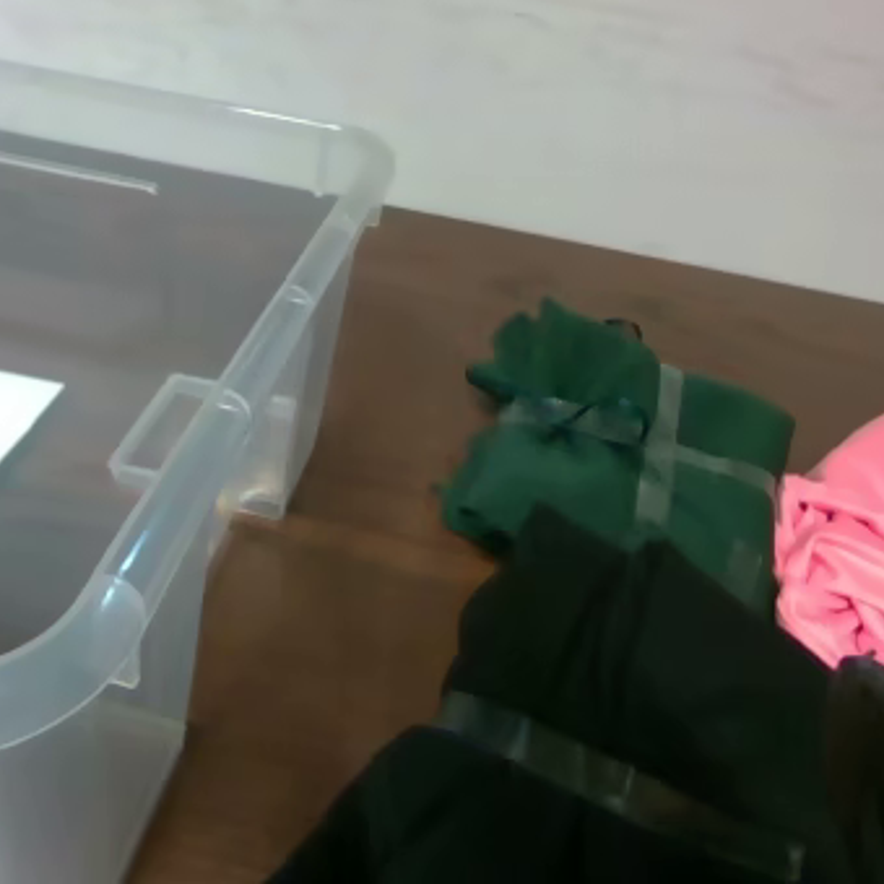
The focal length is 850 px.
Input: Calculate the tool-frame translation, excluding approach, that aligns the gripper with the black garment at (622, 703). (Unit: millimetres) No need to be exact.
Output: right by 61, then down by 101
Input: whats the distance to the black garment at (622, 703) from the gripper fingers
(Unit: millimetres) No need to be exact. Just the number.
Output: 161
